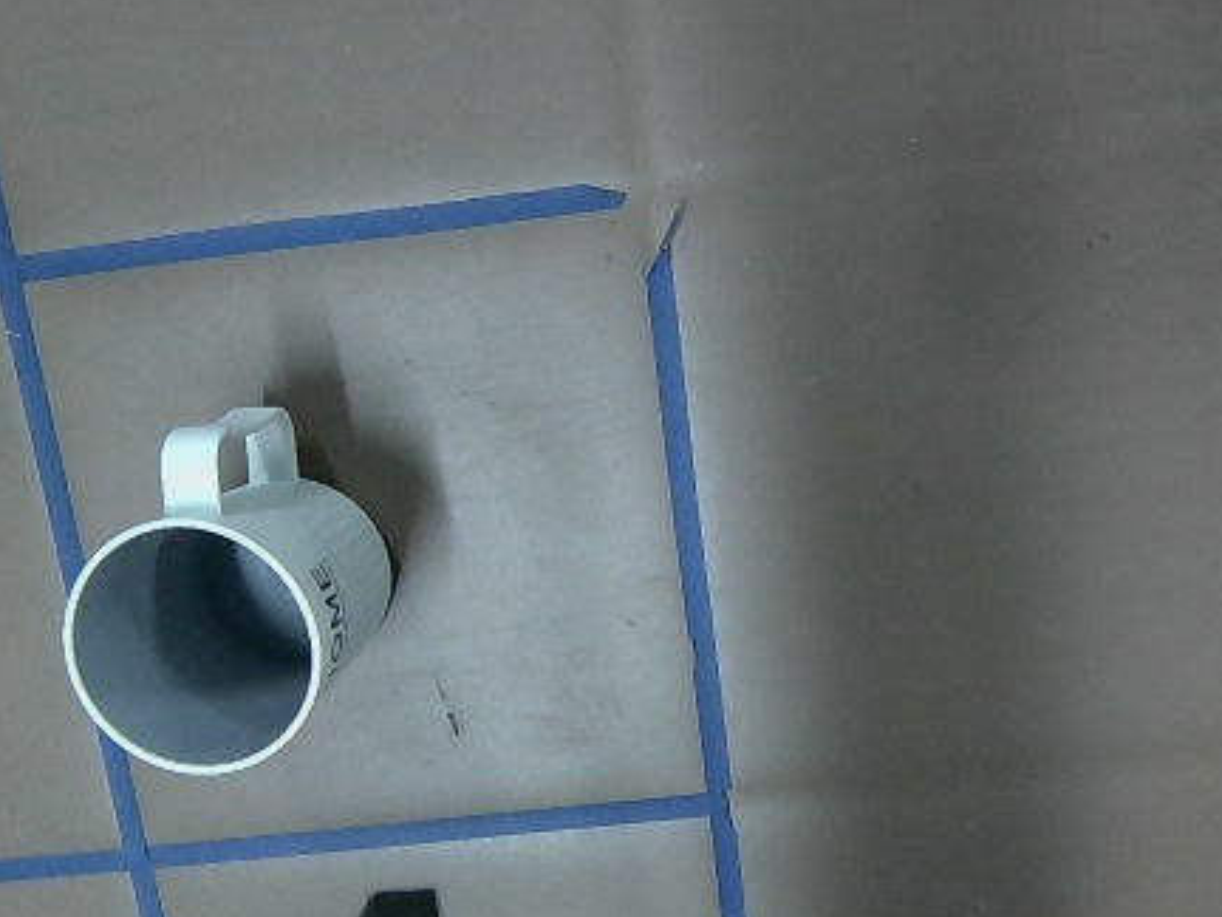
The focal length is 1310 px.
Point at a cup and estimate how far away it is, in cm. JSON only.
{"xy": [210, 624], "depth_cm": 50.1}
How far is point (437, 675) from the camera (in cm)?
51.4
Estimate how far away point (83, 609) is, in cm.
42.5
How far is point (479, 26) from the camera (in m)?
0.460
